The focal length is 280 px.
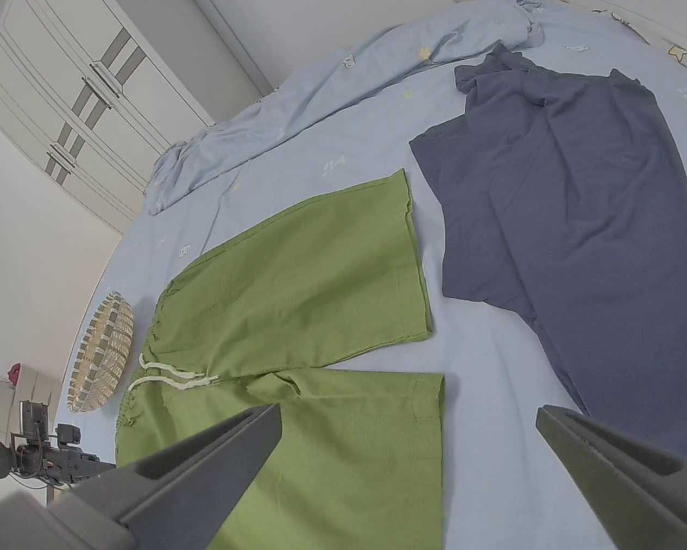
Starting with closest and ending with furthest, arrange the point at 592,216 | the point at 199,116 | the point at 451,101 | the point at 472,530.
the point at 472,530, the point at 592,216, the point at 451,101, the point at 199,116

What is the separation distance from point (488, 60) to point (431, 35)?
0.591 ft

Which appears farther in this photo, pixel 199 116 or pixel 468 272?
pixel 199 116

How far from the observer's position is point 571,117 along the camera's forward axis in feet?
0.84

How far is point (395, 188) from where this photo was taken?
35.1 cm

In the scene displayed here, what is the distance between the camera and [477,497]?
15.0 cm

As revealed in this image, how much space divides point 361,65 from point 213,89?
3.393 ft

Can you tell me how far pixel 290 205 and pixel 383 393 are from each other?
13.82 inches

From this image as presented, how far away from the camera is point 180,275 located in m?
0.52

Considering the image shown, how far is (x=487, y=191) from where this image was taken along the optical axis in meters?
0.27

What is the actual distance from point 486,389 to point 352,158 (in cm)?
40.0

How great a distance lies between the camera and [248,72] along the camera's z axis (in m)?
1.45

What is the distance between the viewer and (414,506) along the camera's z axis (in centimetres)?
16.5

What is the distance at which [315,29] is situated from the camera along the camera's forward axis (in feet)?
4.00

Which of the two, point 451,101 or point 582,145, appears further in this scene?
point 451,101

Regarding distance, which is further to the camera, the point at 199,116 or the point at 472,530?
the point at 199,116

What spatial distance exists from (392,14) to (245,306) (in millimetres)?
1570

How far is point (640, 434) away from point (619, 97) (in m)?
0.41

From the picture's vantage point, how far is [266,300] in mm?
322

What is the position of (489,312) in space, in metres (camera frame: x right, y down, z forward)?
(0.121, 0.032, 0.213)

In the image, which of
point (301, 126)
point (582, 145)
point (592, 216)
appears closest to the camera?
point (592, 216)

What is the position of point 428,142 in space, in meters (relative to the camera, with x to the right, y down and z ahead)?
(0.116, -0.191, 0.366)

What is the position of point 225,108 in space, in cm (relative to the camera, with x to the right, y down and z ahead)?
(-62.8, -82.4, 129.4)
